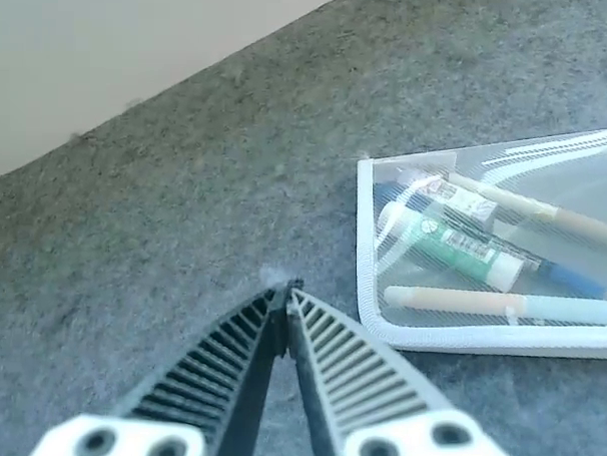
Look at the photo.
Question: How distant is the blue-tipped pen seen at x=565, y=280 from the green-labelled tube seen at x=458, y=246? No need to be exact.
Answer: about 0.06 metres

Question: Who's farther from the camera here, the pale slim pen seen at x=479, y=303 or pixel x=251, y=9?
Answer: pixel x=251, y=9

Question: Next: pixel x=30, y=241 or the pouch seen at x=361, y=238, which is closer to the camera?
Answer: the pouch seen at x=361, y=238

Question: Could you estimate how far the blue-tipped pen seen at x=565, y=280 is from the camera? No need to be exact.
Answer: about 0.25 metres

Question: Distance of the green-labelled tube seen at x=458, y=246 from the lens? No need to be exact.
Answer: about 0.28 metres

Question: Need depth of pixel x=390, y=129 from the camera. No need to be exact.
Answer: about 0.35 metres

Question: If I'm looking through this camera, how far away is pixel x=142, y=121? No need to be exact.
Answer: about 0.43 metres

